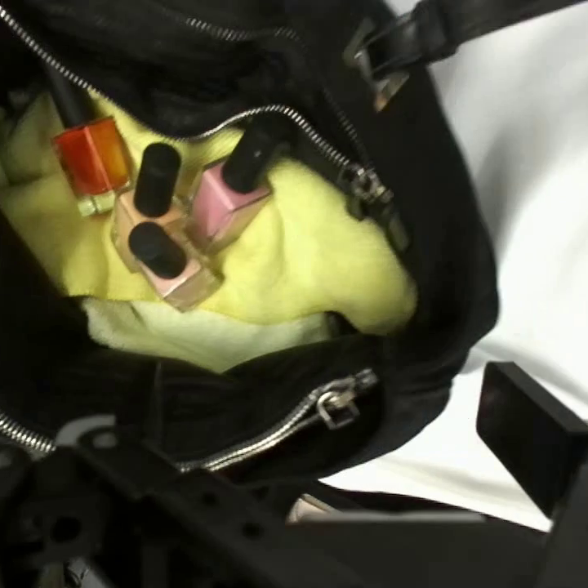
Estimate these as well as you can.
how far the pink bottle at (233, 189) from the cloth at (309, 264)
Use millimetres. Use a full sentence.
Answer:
The direct distance between the pink bottle at (233, 189) and the cloth at (309, 264) works out to 60 millimetres.
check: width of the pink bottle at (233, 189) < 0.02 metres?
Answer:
No.
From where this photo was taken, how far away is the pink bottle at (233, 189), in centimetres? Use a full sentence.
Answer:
The pink bottle at (233, 189) is at a depth of 26.8 centimetres.
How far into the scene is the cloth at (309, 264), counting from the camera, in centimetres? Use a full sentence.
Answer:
Measured from the camera, the cloth at (309, 264) is 30.0 centimetres away.
